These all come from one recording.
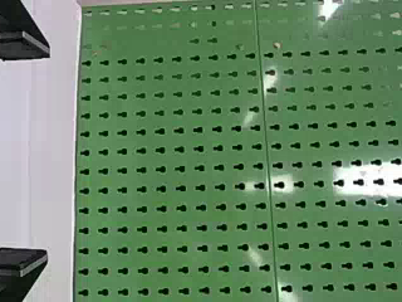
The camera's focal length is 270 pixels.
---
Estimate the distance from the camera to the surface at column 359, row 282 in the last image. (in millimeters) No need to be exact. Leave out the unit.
683
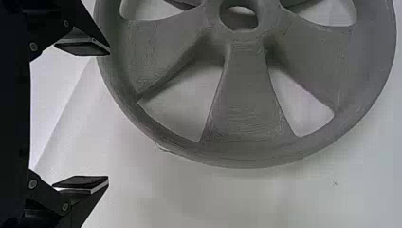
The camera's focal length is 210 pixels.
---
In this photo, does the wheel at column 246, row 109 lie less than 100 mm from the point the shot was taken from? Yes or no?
No
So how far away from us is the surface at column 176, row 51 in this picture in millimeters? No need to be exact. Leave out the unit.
214
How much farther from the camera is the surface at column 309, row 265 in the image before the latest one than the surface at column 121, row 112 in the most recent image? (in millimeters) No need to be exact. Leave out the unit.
456
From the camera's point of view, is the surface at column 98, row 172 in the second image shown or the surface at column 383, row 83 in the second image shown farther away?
surface at column 98, row 172 in the second image shown
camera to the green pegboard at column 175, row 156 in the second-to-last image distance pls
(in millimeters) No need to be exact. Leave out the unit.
703
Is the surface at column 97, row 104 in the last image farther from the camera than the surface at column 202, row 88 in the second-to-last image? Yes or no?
No
